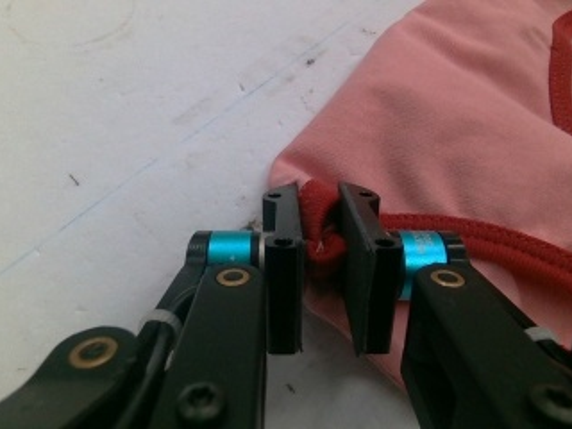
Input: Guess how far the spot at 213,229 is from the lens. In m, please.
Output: 0.115
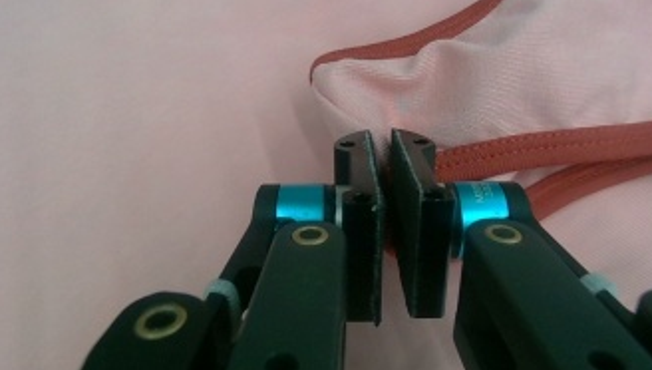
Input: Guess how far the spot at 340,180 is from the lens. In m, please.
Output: 0.098
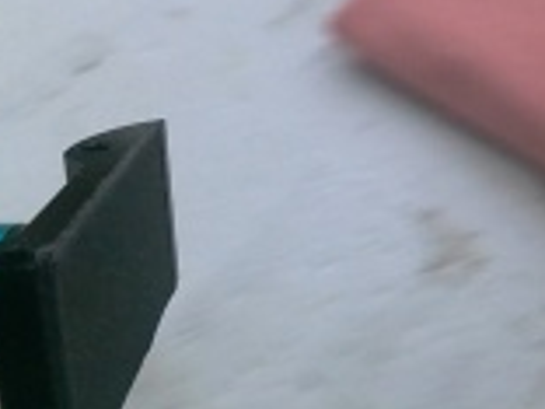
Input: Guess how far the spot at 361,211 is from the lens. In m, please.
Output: 0.186
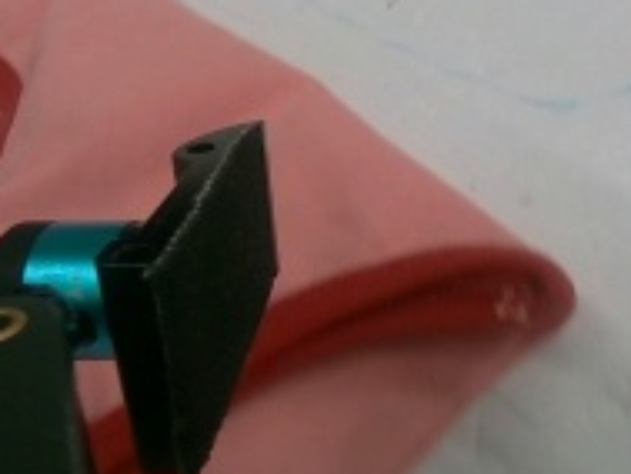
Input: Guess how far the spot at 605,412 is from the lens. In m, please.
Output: 0.130
